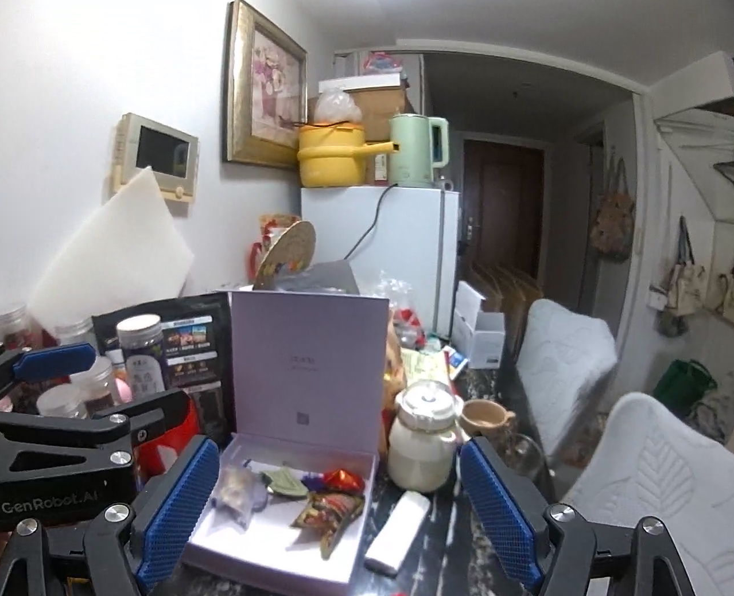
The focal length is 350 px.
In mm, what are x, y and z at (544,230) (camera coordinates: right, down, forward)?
(1953, -786, 3498)

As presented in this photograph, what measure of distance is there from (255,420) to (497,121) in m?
3.42

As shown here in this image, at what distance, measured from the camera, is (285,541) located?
361mm

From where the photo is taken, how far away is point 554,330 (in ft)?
2.61

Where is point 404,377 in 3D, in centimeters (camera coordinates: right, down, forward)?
(5.7, 11.6, 51.0)

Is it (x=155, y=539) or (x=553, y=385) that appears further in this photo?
(x=553, y=385)

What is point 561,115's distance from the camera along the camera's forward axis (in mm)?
2265

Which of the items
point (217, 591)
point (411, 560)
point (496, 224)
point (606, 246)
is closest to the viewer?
point (217, 591)

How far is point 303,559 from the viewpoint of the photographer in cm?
33.7

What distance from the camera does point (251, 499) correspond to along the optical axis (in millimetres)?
393

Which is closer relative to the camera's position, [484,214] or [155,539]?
[155,539]

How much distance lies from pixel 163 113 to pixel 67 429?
0.73 meters

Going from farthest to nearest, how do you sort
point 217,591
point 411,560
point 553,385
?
point 553,385 > point 411,560 > point 217,591

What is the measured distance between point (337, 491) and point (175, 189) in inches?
25.18

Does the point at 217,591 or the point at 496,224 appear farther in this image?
the point at 496,224

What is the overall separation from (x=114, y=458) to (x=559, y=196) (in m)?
3.90

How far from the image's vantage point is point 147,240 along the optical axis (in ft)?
1.83

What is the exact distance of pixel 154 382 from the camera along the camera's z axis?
14.27 inches

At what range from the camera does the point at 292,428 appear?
1.588ft

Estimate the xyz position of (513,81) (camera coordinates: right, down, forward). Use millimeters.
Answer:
(934, -1389, 1790)

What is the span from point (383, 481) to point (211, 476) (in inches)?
18.02

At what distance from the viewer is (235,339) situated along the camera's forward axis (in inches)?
18.94

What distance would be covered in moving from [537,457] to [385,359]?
24.7cm
